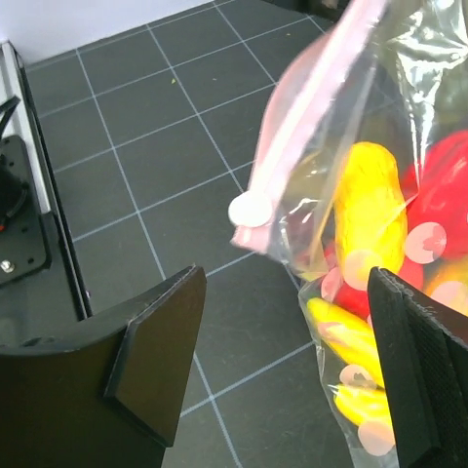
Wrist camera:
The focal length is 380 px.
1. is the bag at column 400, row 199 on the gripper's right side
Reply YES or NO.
YES
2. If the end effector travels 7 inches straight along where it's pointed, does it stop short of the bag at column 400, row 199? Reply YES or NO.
NO
